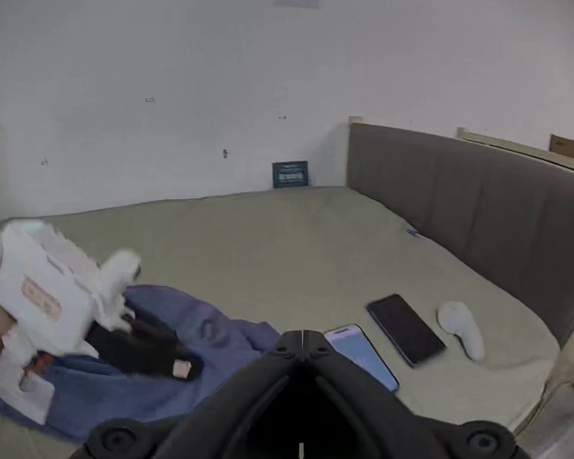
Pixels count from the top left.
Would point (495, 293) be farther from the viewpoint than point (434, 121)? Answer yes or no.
no
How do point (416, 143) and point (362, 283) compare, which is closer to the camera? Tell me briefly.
Measured from the camera, the closer of point (416, 143) and point (362, 283) is point (362, 283).
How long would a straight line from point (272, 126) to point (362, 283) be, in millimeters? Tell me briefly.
The estimated distance from point (362, 283) to point (272, 126) is 900 millimeters.
